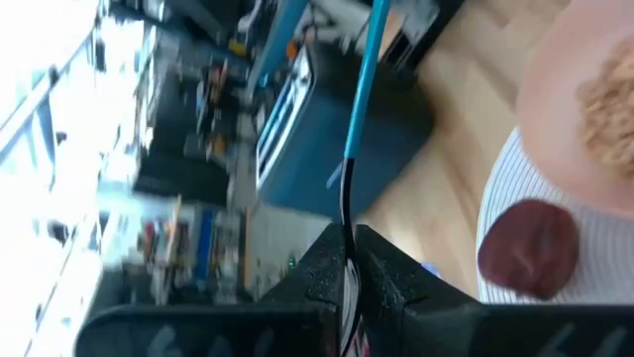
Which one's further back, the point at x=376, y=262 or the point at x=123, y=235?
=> point at x=123, y=235
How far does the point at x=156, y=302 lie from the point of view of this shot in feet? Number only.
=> 9.4
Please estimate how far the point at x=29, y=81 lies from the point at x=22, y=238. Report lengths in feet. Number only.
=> 5.5
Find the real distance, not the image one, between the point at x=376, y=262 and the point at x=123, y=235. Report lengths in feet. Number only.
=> 15.9
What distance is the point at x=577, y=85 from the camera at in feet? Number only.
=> 0.8
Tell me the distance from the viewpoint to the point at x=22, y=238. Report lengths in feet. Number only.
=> 11.4
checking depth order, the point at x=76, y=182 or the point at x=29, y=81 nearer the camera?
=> point at x=29, y=81
